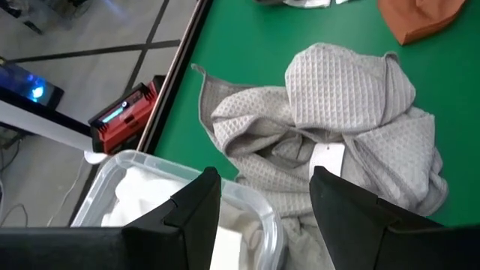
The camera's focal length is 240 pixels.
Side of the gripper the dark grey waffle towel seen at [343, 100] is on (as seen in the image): right
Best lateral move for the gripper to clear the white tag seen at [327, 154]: left.
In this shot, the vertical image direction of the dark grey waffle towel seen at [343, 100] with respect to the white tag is up.
